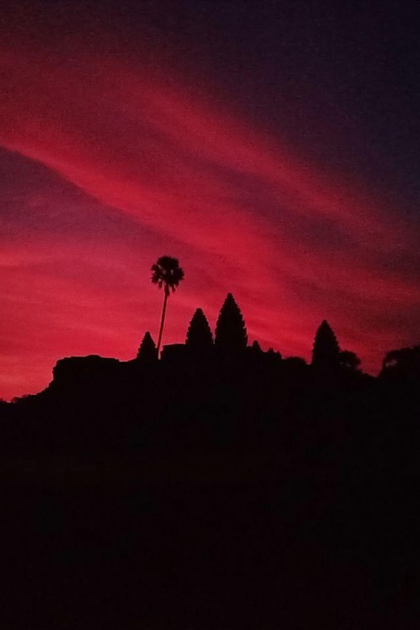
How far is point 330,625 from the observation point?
8.48 meters

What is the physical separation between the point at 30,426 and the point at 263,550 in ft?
77.6

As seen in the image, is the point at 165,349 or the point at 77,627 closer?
the point at 77,627

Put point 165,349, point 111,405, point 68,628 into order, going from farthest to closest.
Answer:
point 165,349
point 111,405
point 68,628

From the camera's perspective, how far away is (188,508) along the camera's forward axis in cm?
1430

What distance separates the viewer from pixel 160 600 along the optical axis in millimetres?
9312

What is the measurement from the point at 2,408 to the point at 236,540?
1051 inches

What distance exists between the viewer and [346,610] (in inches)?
359

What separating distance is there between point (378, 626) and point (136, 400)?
24382mm

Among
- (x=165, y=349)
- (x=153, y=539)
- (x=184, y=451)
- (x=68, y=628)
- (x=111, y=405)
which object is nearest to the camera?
(x=68, y=628)

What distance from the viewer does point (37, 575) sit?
10.3 m

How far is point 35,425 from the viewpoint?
3203 cm

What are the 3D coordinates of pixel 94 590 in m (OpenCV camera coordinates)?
(-2.20, 5.27, 9.71)

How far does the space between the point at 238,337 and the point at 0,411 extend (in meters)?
27.9

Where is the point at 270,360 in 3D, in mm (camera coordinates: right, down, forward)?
(4243, 3175, 35344)

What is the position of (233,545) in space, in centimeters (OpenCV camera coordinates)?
(56, 559, 1231)

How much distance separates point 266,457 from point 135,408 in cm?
1115

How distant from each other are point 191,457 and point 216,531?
1151cm

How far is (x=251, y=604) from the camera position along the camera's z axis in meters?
9.29

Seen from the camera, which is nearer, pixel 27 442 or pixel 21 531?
pixel 21 531

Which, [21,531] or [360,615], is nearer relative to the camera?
[360,615]

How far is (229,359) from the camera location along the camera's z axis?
34.3 meters

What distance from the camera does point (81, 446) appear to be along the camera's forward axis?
29688 millimetres
